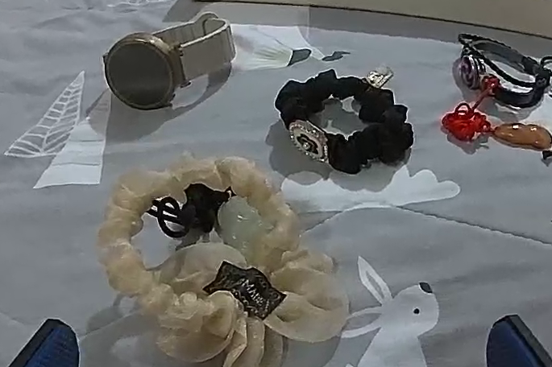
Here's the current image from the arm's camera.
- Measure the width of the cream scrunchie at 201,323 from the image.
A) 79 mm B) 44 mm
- A
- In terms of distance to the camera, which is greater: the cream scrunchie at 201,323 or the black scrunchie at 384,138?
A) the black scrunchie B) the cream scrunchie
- A
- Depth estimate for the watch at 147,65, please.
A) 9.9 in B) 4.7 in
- A
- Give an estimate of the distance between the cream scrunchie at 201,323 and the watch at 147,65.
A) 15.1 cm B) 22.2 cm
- A
